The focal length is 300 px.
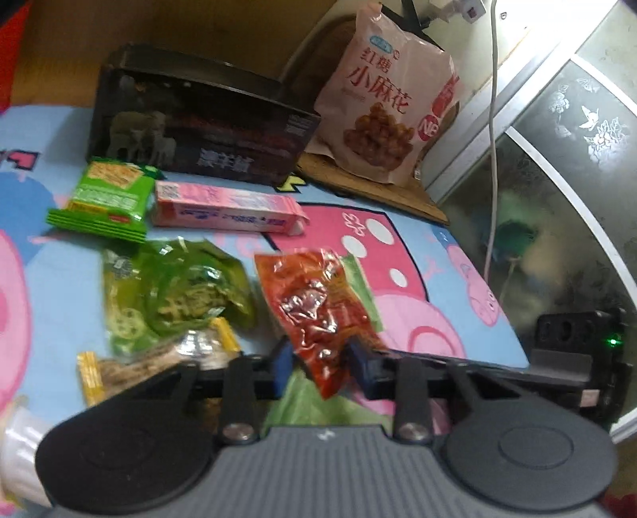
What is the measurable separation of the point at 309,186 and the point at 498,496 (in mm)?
325

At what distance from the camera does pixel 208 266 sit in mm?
163

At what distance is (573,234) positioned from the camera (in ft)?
1.400

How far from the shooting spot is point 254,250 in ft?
0.701

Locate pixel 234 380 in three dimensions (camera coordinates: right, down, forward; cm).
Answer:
(-2.8, 3.2, 8.2)

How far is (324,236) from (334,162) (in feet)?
0.569

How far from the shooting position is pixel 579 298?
0.421 meters

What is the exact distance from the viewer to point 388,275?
29.2 centimetres

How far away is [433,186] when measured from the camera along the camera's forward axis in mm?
646

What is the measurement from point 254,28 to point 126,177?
25.2cm

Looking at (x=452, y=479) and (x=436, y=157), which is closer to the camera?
(x=452, y=479)

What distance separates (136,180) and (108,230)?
45 mm

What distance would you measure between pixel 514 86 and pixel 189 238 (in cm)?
68.3

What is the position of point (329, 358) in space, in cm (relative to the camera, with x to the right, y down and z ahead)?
(0.2, 4.1, 14.2)

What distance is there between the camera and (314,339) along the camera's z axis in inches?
5.73

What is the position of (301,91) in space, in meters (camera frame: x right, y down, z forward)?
(-0.035, -0.254, 0.355)

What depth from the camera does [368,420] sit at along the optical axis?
148 mm

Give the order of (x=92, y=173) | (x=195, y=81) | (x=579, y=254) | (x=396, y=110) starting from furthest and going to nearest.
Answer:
1. (x=579, y=254)
2. (x=396, y=110)
3. (x=195, y=81)
4. (x=92, y=173)

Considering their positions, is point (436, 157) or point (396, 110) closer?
point (396, 110)

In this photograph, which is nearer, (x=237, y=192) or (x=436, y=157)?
(x=237, y=192)

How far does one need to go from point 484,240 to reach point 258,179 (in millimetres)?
522

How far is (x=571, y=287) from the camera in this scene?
0.435 metres

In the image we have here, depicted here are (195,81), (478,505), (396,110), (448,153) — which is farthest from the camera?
(448,153)
